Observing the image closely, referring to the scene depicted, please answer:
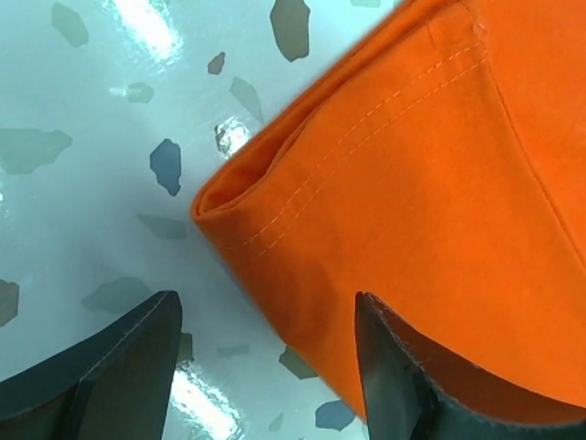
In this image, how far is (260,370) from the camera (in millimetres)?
164

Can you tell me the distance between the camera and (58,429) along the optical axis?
7.0cm

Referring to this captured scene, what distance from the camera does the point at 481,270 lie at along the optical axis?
0.185 meters

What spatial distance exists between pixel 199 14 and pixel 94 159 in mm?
50

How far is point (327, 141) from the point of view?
15.4 cm

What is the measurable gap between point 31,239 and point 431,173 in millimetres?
126

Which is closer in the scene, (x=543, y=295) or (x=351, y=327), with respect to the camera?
(x=351, y=327)

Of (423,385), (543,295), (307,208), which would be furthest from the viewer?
(543,295)

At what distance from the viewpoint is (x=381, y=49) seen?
6.23 inches

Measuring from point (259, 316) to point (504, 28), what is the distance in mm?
128

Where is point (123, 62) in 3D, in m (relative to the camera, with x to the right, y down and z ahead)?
(-0.046, -0.043, 0.136)

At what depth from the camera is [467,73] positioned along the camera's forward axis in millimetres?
168

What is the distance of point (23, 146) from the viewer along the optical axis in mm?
132

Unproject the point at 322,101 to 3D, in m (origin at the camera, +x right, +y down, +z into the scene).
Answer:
(0.009, -0.036, 0.154)

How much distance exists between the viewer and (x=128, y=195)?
142 millimetres

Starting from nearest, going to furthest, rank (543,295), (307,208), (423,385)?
(423,385)
(307,208)
(543,295)

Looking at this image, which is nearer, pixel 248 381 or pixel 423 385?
pixel 423 385

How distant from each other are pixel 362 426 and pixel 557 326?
9.0 centimetres

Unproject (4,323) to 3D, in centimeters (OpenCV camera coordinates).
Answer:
(-8.0, 2.9, 13.7)

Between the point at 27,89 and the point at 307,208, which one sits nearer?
the point at 27,89

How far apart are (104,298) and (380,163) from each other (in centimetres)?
9.5

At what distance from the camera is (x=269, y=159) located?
5.95 inches
